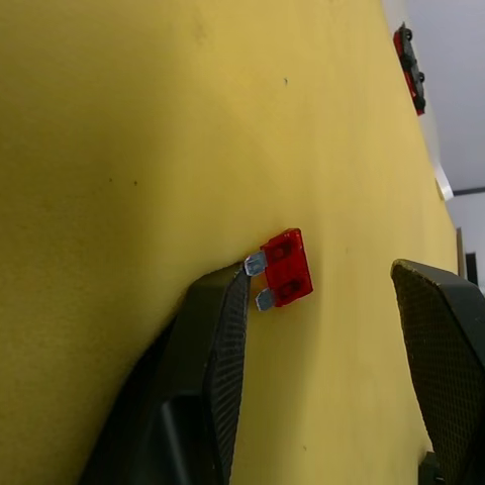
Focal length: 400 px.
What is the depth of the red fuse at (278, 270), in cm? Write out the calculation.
Actual size ≈ 1.6 cm
Edge pixels: (269, 241), (289, 302)
Size in pixels = √((289 − 269)² + (302 − 241)²) = 64 px
Distance from the camera = focal length × actual size / size in pixels = 400 × 1.6 / 64 = 10.0 cm
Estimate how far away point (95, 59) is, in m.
0.07
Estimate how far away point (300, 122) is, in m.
0.14
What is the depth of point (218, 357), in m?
0.06
